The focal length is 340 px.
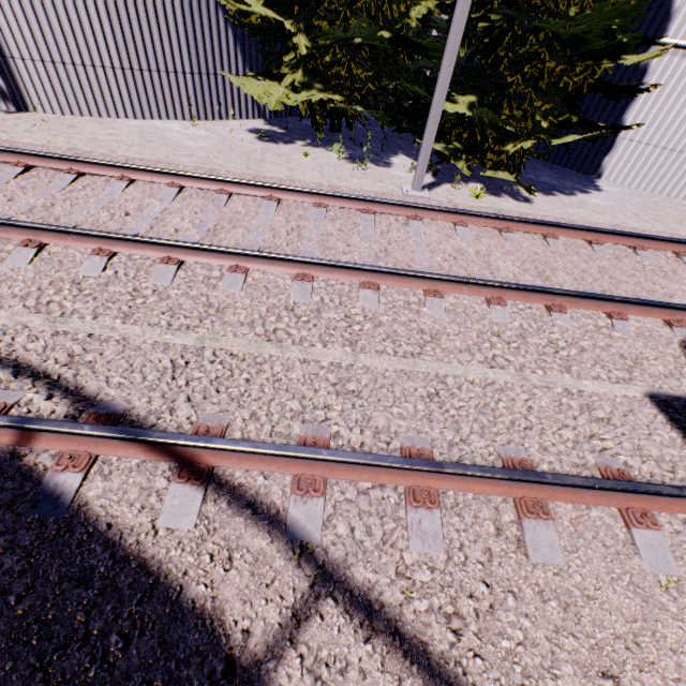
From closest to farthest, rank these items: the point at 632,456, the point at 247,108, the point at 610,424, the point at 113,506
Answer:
the point at 113,506
the point at 632,456
the point at 610,424
the point at 247,108

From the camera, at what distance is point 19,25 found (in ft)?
22.5

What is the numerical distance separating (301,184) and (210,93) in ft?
15.7

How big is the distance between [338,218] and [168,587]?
4960 millimetres

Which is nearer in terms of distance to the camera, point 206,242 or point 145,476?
point 145,476

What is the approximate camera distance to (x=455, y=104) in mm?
7766

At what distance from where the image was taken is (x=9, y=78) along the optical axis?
739 centimetres

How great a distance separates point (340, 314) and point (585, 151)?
9.90 m

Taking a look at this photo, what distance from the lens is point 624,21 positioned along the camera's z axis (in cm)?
595

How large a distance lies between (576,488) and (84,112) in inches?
451

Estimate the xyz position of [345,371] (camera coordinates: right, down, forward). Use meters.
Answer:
(0.03, 0.27, 3.29)

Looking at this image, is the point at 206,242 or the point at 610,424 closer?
the point at 610,424

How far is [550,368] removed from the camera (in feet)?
12.1

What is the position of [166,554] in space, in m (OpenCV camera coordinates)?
(-1.03, 1.23, 2.00)

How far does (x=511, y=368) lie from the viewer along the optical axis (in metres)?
3.60

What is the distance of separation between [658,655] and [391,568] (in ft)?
5.05

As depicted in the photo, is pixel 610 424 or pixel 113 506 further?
pixel 610 424

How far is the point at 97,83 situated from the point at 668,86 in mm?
13027

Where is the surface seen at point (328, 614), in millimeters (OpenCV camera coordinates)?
(-80, 1495, 1888)

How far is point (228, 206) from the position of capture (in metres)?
5.29

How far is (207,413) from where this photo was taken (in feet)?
8.77

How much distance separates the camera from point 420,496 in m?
2.33

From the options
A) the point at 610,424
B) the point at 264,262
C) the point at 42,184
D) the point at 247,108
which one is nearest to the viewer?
the point at 610,424
